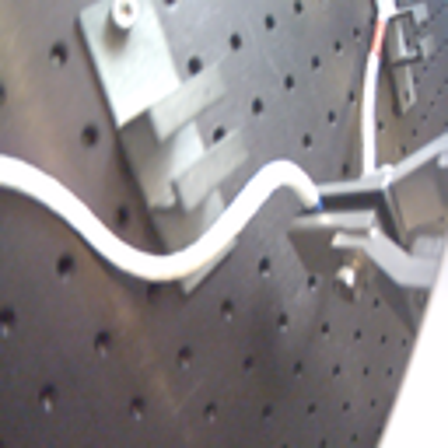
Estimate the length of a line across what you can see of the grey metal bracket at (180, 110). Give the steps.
True span ≈ 3.6 cm
Endpoints: (121, 132), (223, 96)
Apparent span = √((223 - 121)² + (132 - 96)²) = 108 px
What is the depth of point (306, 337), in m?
0.184
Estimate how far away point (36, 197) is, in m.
0.105
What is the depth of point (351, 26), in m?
0.207
